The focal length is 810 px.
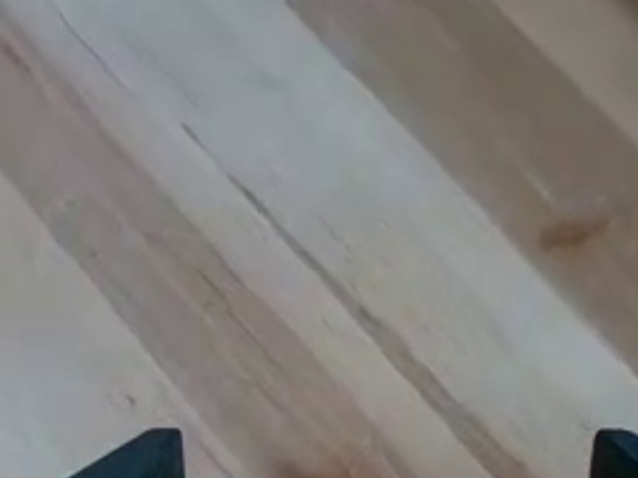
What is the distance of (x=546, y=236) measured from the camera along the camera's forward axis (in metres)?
0.206

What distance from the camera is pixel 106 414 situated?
191 mm

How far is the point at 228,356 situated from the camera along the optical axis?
196mm

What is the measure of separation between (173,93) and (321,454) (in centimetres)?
10.2

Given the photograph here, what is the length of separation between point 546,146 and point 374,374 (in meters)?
0.075

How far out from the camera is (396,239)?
206 millimetres

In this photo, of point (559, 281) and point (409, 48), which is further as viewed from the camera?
point (409, 48)

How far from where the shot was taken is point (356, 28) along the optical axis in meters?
0.225

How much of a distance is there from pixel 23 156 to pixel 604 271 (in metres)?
0.152

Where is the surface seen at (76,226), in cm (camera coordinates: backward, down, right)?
(-20.7, -0.3, -6.2)

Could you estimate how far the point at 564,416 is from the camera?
0.191 metres

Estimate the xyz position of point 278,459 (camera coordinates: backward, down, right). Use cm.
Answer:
(-18.8, 5.2, -1.0)

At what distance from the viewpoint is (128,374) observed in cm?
19.5

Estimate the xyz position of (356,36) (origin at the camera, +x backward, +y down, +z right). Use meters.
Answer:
(-0.224, -0.054, 0.010)

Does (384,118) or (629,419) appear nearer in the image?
(629,419)

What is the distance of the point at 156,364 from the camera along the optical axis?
19.6cm

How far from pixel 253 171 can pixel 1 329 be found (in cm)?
7.5

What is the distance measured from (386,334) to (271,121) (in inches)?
2.52

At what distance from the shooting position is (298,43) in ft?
0.734

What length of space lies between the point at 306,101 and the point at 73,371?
9.2 cm

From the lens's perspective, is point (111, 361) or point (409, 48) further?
point (409, 48)
